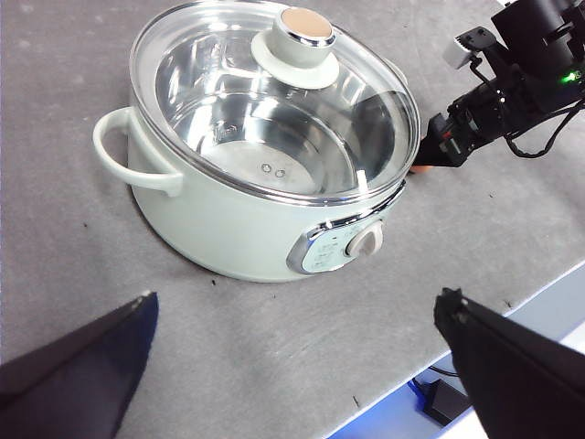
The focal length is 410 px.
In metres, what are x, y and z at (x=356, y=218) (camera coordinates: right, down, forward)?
(0.043, -0.001, 0.308)

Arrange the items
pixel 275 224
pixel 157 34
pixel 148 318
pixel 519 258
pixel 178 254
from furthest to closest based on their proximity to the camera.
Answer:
pixel 519 258
pixel 178 254
pixel 157 34
pixel 275 224
pixel 148 318

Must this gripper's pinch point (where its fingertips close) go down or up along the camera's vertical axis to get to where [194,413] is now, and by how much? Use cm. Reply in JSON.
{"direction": "down", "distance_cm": 11.8}

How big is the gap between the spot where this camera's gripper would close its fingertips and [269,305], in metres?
0.251

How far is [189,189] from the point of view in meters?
0.286

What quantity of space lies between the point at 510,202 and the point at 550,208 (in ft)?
0.222

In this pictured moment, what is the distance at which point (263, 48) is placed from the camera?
30.8cm

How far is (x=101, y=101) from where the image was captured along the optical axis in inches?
18.01

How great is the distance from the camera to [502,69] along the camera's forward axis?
1.300 feet

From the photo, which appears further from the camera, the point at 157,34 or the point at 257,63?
the point at 157,34

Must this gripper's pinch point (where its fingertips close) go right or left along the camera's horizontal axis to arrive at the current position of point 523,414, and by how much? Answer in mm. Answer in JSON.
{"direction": "right", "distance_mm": 50}

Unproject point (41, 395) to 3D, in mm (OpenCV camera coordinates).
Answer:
(-49, 34, 80)

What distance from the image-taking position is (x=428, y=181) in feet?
1.769

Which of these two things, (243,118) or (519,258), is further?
(519,258)

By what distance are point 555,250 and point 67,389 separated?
1.914 feet

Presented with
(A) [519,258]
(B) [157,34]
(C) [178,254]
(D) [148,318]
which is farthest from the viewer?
(A) [519,258]

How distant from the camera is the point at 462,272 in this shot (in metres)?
0.467

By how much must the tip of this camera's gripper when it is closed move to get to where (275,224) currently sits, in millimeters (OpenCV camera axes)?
(-17, -24, 159)

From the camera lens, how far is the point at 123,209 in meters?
0.390

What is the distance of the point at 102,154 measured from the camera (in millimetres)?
269

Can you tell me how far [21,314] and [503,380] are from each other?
1.112ft

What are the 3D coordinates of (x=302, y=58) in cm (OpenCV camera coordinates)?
(0.2, -11.4, 29.5)

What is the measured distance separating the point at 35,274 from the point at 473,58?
0.437 meters

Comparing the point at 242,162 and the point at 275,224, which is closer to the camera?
the point at 275,224

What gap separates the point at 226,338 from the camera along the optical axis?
34.9 cm

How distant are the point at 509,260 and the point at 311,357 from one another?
0.287 metres

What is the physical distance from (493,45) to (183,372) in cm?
40.2
